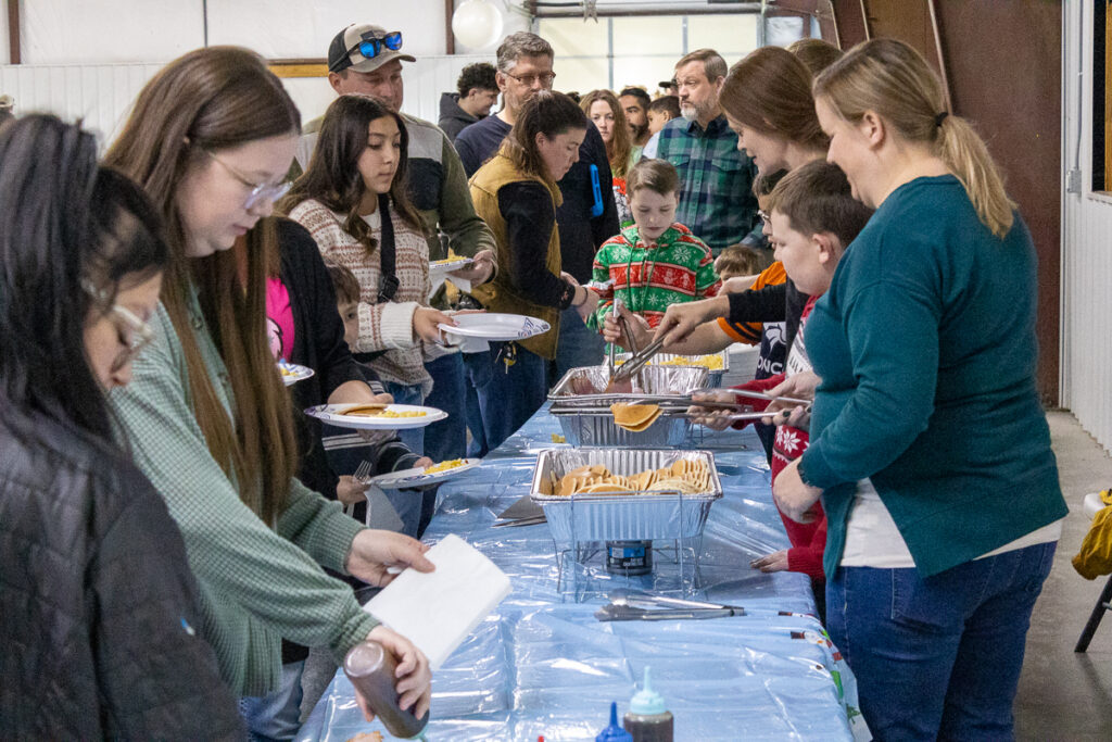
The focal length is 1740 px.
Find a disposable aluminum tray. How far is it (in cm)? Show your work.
Pixel: (620, 506)
Endpoints: (529, 493), (719, 498)
Size in pixels = √((719 - 529)² + (498 - 493)²) = 190 px
Actual size ≈ 31.9 cm
Depth = focal length × actual size / size in pixels = 1740 × 31.9 / 190 = 292.1 cm
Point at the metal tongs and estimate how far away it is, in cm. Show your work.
Pixel: (660, 607)
Endpoints: (596, 611), (744, 611)
Size in pixels = 744 - 596 = 148 px
Actual size ≈ 24.2 cm
Depth = focal length × actual size / size in pixels = 1740 × 24.2 / 148 = 284.5 cm
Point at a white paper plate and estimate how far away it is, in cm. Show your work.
Pixel: (376, 420)
Endpoints: (305, 413), (446, 416)
Size in pixels = √((446 - 305)² + (416 - 413)²) = 141 px
Actual size ≈ 25.6 cm
Depth = focal length × actual size / size in pixels = 1740 × 25.6 / 141 = 315.9 cm
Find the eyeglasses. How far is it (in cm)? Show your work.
Pixel: (129, 329)
Endpoints: (87, 278), (138, 354)
Size in pixels = √((138 - 87)² + (354 - 278)²) = 92 px
Actual size ≈ 9.6 cm
Depth = focal length × actual size / size in pixels = 1740 × 9.6 / 92 = 181.6 cm
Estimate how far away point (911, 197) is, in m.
2.556
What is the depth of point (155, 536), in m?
1.778
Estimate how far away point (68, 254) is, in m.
1.770
